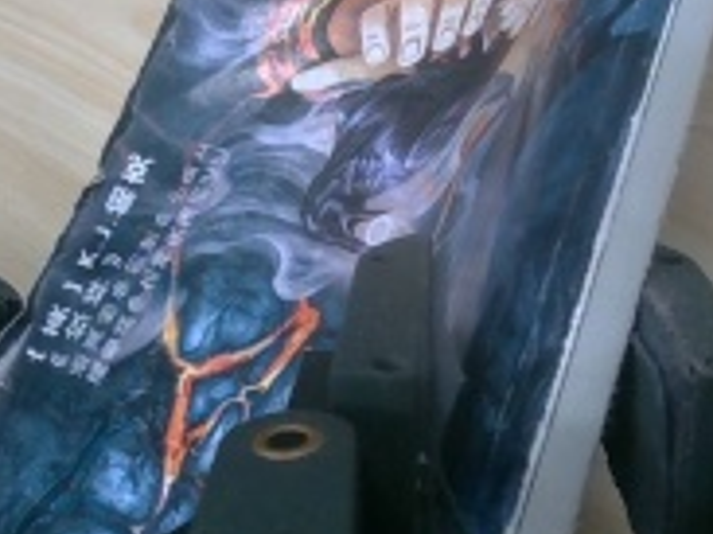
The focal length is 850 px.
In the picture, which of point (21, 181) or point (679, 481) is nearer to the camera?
point (679, 481)

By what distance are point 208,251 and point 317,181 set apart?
0.099 feet

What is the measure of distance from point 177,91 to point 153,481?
0.104m

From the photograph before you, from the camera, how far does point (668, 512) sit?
0.075 m

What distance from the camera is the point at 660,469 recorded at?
0.076m

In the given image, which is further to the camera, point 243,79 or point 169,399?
point 243,79

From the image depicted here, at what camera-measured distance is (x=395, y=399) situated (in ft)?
0.245

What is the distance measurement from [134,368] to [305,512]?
0.138 metres

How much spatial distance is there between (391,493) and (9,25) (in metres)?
0.288

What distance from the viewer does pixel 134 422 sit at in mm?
185

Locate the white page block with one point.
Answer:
[543, 305]

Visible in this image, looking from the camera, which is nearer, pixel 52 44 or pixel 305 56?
pixel 305 56

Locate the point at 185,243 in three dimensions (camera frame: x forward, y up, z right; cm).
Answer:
(20.4, 0.6, -4.0)

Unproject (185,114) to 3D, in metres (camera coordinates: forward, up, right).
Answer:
(0.224, 0.039, -0.044)

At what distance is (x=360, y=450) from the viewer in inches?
2.96

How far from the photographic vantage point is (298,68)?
8.43 inches

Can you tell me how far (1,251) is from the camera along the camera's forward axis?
0.823 feet

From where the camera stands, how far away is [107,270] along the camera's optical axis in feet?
0.698
